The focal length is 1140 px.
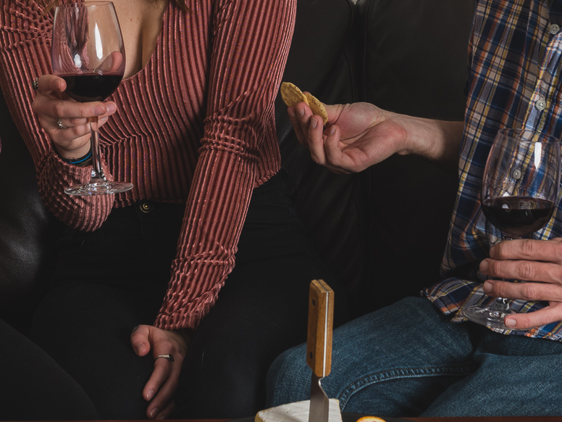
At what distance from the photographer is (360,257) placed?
2.26 metres

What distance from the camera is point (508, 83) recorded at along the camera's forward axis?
1.81 m

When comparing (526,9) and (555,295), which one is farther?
(526,9)

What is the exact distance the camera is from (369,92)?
2.30 metres

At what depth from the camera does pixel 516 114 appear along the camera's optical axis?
5.84ft

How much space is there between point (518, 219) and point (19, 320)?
3.67ft

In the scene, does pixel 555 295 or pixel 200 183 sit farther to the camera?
pixel 200 183

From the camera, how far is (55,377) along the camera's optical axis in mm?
1658

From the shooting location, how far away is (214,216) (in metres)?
1.89

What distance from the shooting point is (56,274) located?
6.65 ft

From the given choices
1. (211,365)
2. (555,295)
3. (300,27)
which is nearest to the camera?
(555,295)

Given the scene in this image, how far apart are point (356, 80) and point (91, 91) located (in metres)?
0.83

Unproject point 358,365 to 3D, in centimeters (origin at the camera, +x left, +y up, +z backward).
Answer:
(-11, -23, -174)

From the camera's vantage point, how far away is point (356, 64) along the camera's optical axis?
2321 mm

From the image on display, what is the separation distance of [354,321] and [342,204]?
443mm

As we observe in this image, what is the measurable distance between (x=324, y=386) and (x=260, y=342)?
12cm

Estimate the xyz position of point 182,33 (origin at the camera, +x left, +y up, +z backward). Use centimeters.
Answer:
(17, 30, -193)

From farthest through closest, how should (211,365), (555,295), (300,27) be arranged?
1. (300,27)
2. (211,365)
3. (555,295)

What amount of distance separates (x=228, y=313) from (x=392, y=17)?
30.3 inches

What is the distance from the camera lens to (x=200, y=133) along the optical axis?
6.55 ft

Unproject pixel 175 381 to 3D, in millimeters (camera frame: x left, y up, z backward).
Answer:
(166, -265, -1803)

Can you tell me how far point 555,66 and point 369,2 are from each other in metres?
0.71
